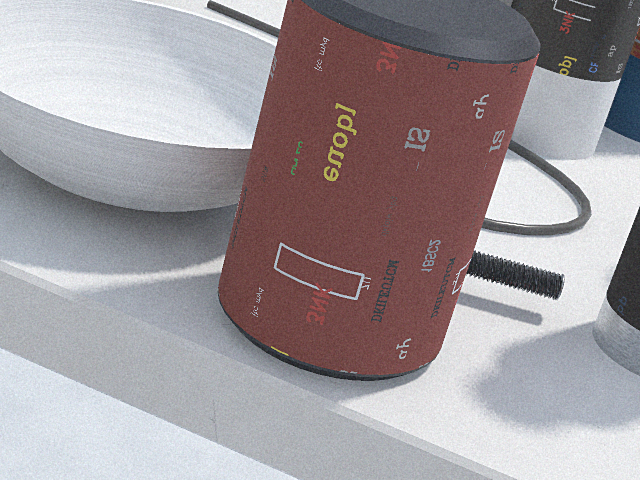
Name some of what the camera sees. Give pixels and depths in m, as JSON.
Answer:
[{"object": "bowl", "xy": [132, 91], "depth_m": 0.537}]

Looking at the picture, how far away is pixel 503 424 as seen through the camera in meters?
0.400

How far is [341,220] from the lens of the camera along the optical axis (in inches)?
14.73

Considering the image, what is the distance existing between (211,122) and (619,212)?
0.186 meters

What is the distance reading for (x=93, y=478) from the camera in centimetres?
159.1

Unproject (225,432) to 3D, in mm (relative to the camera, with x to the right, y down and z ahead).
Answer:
(-29, 58, 403)

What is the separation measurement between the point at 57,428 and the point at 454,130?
137.4cm

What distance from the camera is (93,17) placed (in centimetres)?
53.5

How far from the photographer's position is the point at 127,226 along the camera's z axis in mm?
456

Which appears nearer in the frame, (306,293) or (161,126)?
(306,293)

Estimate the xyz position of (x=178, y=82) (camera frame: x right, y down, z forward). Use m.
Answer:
(-0.057, -0.064, 0.541)

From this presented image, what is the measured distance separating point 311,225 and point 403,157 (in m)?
0.034

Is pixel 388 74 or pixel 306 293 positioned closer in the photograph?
pixel 388 74

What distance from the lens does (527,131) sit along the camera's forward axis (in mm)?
624

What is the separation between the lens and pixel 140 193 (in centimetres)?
43.5

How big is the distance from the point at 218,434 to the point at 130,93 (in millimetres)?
183

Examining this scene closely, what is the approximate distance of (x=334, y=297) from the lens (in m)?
0.384

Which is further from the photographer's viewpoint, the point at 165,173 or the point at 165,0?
the point at 165,0
